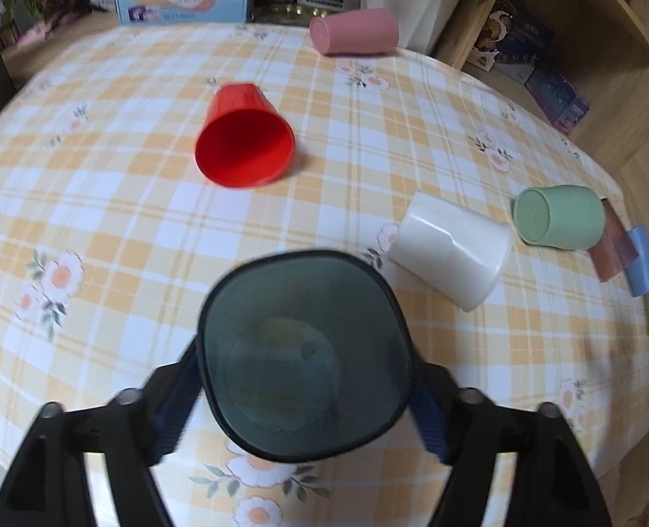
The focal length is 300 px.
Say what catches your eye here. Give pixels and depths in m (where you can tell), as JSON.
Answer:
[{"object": "wooden shelf", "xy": [583, 6]}, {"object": "translucent dark teal cup", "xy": [306, 357], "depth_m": 0.082}]

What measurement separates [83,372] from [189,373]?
110mm

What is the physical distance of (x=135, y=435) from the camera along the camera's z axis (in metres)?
0.056

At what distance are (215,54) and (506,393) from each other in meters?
0.456

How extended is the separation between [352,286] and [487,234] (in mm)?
110

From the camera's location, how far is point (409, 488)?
0.461 ft

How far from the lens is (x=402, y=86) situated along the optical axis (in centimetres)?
32.4

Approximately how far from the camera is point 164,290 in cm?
16.2

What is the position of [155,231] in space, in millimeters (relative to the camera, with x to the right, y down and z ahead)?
(-111, -21, 175)

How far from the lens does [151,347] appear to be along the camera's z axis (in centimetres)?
14.6

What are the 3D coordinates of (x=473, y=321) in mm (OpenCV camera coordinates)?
(111, 42, 199)

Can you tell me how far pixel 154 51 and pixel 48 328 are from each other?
0.360m

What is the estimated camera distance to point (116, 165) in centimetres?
19.0

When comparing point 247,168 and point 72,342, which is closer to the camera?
point 72,342

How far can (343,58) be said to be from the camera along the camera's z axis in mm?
328

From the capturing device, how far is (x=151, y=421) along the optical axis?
62mm

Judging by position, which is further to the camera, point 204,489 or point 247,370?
point 204,489

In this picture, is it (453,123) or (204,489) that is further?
(453,123)
